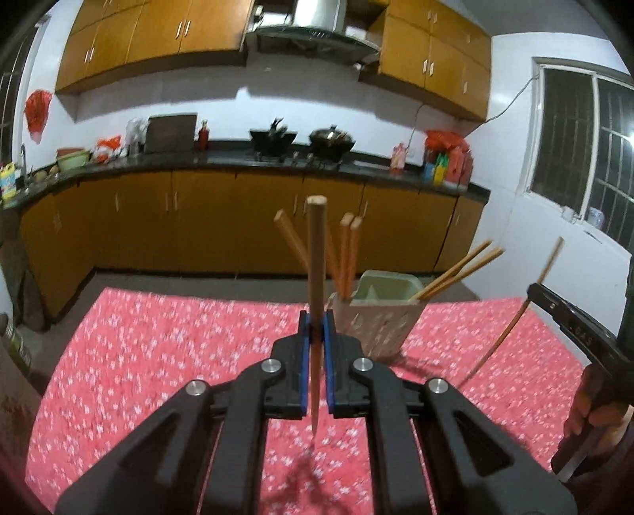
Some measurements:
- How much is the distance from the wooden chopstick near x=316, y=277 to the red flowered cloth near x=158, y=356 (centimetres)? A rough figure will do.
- 35 centimetres
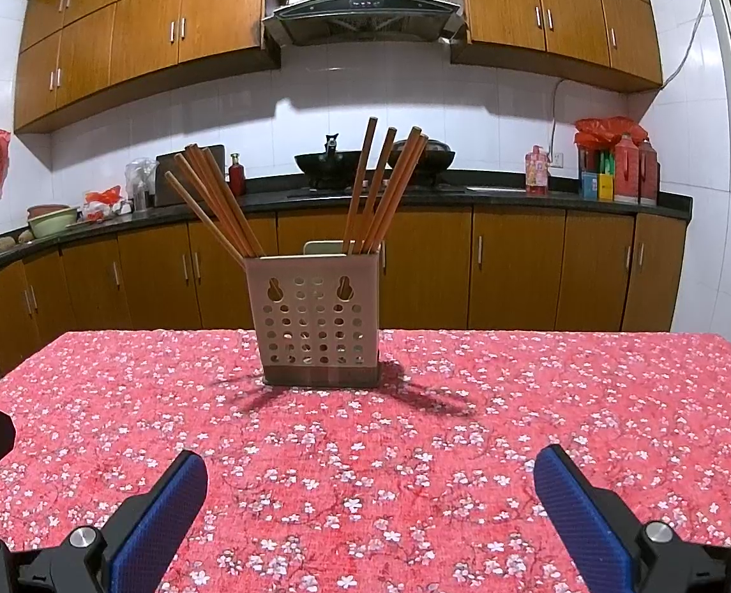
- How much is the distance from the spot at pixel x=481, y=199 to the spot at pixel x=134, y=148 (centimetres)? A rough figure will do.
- 191 centimetres
